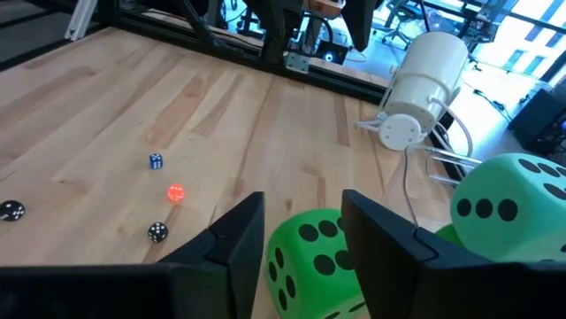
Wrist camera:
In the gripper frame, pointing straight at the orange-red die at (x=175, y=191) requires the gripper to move down.
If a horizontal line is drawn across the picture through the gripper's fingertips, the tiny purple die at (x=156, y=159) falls above it.
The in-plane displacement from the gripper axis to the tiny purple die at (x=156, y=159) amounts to 6.3 inches to the left and 2.6 inches down.
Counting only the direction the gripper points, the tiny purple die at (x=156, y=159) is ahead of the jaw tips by 9.0 inches.
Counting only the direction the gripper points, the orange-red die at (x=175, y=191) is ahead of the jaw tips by 7.5 inches.
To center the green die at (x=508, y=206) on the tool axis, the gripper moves 6.5 inches to the right and 2.2 inches down.
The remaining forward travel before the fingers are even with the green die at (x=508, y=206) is 3.8 inches.
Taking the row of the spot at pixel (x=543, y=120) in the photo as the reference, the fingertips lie below it.
